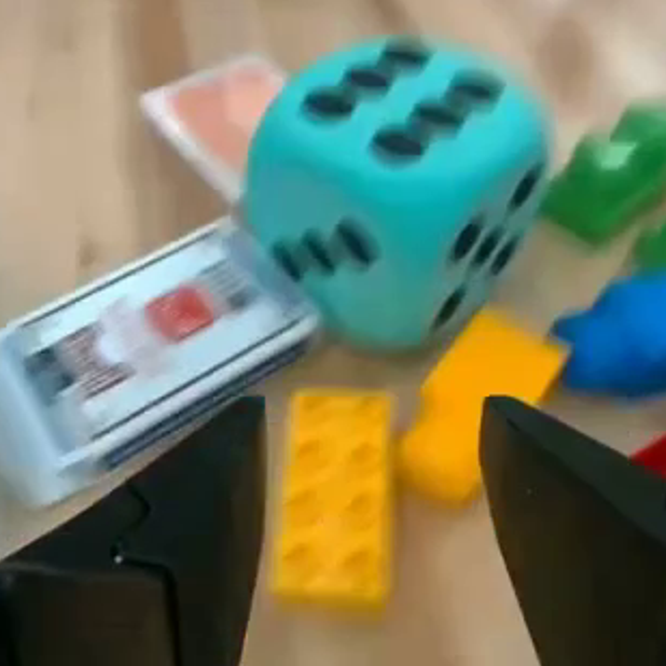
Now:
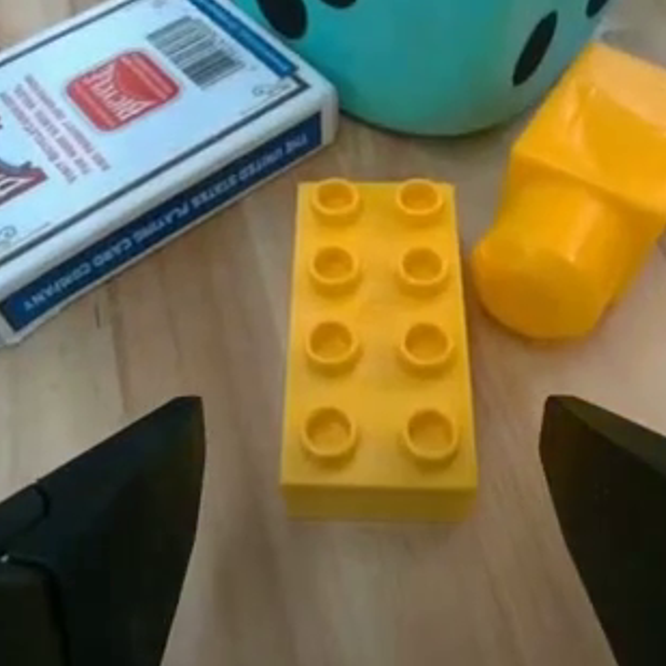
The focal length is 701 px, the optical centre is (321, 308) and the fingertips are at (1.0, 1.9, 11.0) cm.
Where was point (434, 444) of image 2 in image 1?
[363, 572]
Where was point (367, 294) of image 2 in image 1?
[329, 472]
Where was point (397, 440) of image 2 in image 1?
[343, 567]
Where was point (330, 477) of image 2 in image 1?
[301, 589]
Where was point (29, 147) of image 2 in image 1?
[121, 351]
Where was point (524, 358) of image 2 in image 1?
[425, 518]
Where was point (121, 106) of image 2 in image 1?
[181, 325]
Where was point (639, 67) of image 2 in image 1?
[507, 332]
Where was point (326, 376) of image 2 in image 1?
[301, 524]
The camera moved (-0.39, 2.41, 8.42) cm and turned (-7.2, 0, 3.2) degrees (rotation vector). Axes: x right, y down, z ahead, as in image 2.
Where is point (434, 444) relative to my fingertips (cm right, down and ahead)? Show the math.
In image 1: (363, 572)
Lens distortion: small
With the camera's turn undone = (363, 572) rotated by (7.2, 0, -3.2) degrees = (373, 473)
Shift in x = 373 − 434 = -61 px
Pixels from centre = 373 − 321 = 52 px
Depth = (focal length × move right − pixels from centre × move ahead) / shift = (701 × (-0.39) − 52 × 8.42) / (-61) = (-273.39 − 437.84) / (-61) = -711.23 / (-61) = 11.7 cm
Right of the camera = (x − centre x) × depth / focal length = (434 − 321) × 11.7 / 701 = 1.9 cm
Down from the camera = (y − centre y) × depth / focal length = (444 − 308) × 11.7 / 701 = 2.3 cm
From the fingertips = (right, down, depth) − fingertips = (1.9, 2.3, 11.7) − (1.0, 1.9, 11.0) = (0.9, 0.4, 0.7) cm
If I closed now, would that point be between the fingertips? maybe
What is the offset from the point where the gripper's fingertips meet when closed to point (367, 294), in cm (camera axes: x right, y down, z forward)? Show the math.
In image 1: (329, 472)
Lens distortion: small
With the camera's turn undone = (329, 472) rotated by (7.2, 0, -3.2) degrees = (335, 381)
Shift in y = 381 − 294 = 87 px
Pixels from centre = 381 − 308 = 73 px
Depth = (focal length × move down − pixels from centre × move ahead) / shift = (701 × 2.41 − 73 × 8.42) / 87 = (1689.41 − 614.66) / 87 = 1074.75 / 87 = 12.4 cm
Right of the camera = (x − centre x) × depth / focal length = (367 − 321) × 12.4 / 701 = 0.8 cm
Down from the camera = (y − centre y) × depth / focal length = (294 − 308) × 12.4 / 701 = -0.2 cm
From the fingertips = (right, down, depth) − fingertips = (0.8, -0.2, 12.4) − (1.0, 1.9, 11.0) = (-0.2, -2.1, 1.4) cm
If I closed now, would that point be between the fingertips? no
